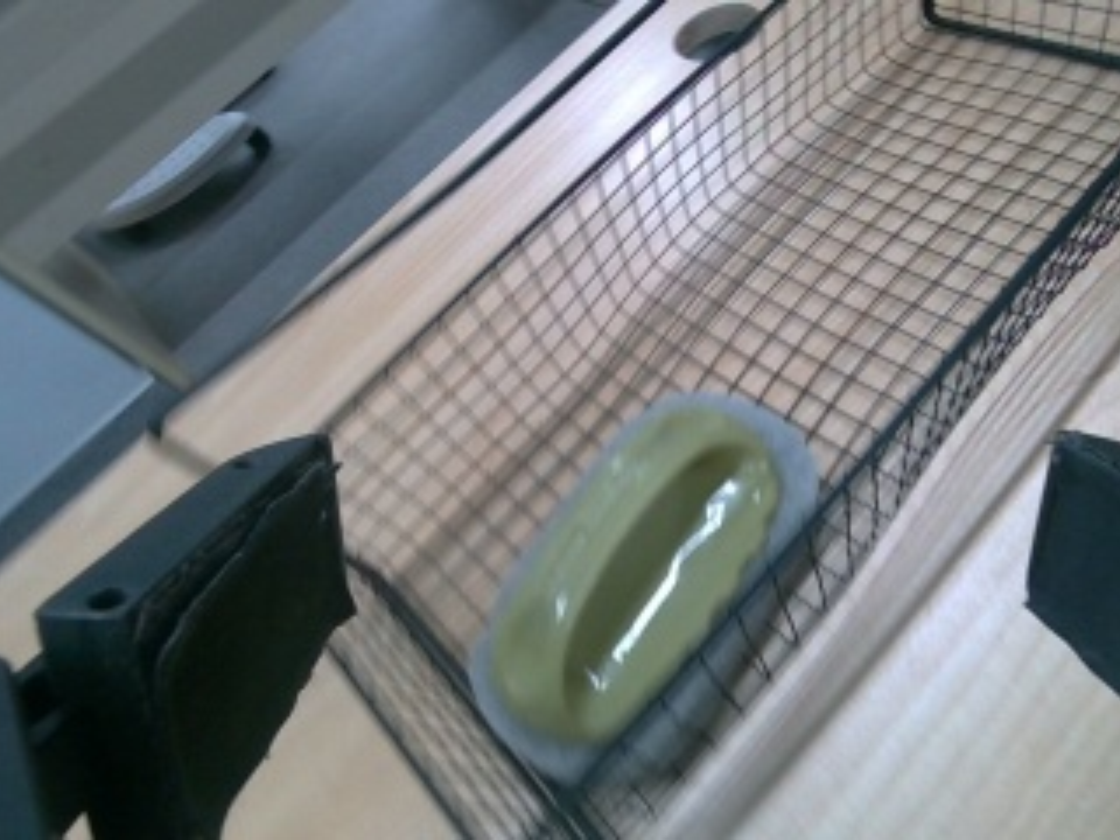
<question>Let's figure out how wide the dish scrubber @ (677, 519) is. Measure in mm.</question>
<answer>57 millimetres</answer>
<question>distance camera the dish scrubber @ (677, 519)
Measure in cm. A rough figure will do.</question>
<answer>23 centimetres</answer>
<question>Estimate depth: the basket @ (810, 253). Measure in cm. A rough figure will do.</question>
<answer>32 centimetres</answer>
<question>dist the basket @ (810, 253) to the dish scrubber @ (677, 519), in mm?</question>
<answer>144 millimetres</answer>
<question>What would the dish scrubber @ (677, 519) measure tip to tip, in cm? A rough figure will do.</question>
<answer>14 centimetres</answer>
